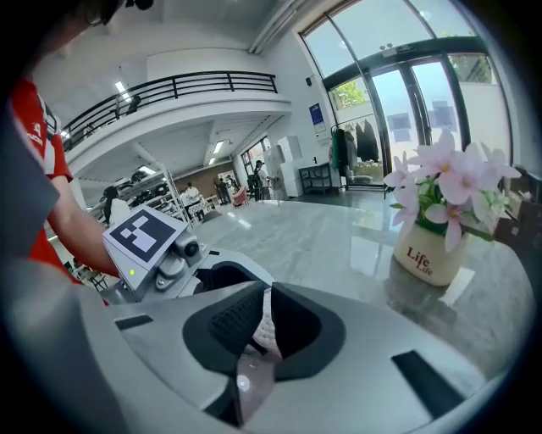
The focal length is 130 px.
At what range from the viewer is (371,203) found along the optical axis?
1.920 m

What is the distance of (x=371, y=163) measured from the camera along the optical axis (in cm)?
230.0

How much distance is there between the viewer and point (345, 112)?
2.144m

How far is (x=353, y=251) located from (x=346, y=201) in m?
2.444

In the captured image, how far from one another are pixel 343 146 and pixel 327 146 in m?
0.597

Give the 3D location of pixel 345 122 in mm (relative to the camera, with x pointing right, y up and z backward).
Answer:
(1667, 2067, -2205)

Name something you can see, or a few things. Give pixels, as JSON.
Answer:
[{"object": "container", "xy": [268, 332]}]

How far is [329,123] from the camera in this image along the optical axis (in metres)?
2.403

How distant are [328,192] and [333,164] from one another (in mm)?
865

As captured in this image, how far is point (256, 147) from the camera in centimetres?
500.6

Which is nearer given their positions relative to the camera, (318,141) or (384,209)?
(384,209)

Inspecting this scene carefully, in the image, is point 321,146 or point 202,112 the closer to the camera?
point 202,112

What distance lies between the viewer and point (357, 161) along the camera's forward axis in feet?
7.722

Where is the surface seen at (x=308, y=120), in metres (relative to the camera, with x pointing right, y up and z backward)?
(0.983, 2.455, -2.775)

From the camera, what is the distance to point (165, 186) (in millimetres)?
2146

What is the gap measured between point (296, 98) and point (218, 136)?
2.794 m

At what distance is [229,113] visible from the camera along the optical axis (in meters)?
2.328

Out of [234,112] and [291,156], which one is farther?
[291,156]
